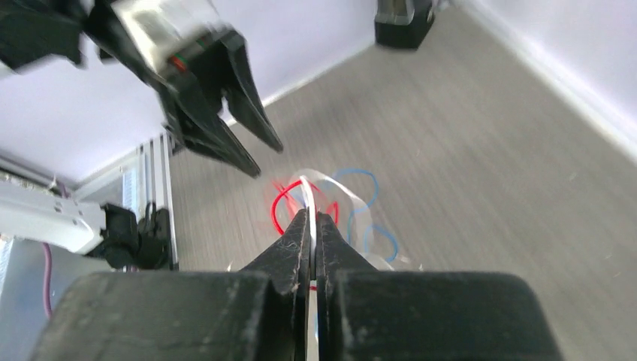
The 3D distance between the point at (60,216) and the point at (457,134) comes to 23.7 inches.
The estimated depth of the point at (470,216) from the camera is 18.2 inches.
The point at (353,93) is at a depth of 25.2 inches.
